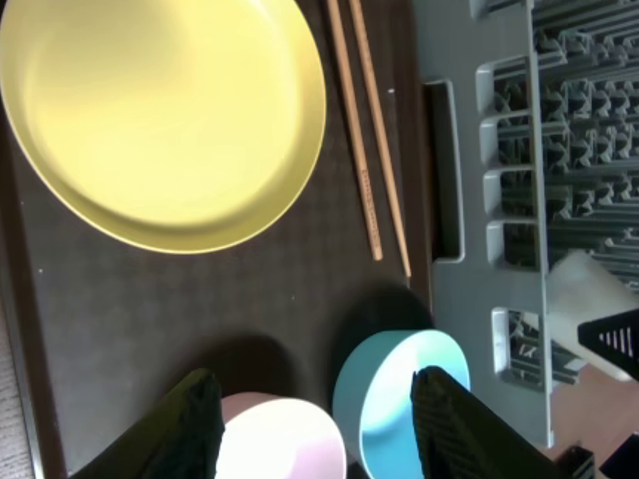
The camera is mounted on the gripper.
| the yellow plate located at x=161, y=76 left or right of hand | left |
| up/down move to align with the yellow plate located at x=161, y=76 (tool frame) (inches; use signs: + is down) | -1.1 |
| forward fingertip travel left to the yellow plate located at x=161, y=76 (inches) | 8.4 |
